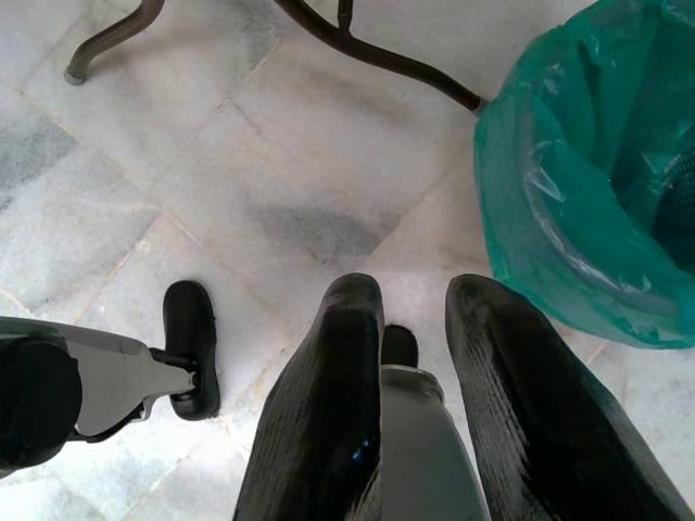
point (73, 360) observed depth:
32.4 centimeters
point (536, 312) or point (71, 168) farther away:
Point (71, 168)
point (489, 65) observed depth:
62.4 centimeters
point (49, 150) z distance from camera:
65.9 centimeters
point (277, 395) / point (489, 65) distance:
66.7 centimeters
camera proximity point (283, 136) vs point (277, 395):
Point (277, 395)
